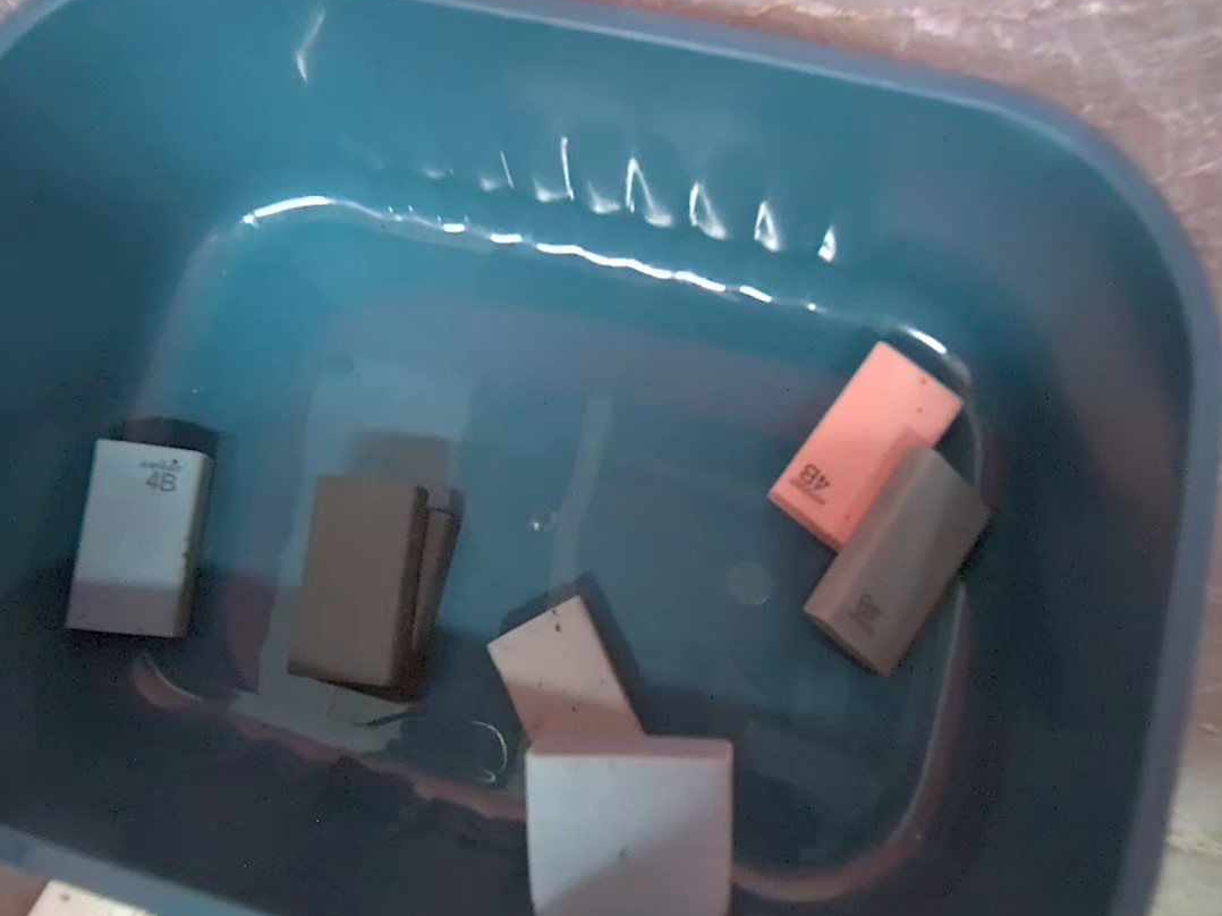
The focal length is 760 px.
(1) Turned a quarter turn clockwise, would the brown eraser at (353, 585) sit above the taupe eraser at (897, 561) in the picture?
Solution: yes
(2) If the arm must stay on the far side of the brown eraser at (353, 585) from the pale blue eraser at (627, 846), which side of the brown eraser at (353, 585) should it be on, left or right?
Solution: left
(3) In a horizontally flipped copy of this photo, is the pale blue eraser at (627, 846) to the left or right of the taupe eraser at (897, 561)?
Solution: right
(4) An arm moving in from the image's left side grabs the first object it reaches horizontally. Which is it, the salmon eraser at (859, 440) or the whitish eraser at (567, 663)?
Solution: the whitish eraser
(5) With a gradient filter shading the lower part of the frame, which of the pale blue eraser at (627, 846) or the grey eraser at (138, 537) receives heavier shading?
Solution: the pale blue eraser
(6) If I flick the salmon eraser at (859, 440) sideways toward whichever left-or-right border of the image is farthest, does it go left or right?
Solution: left
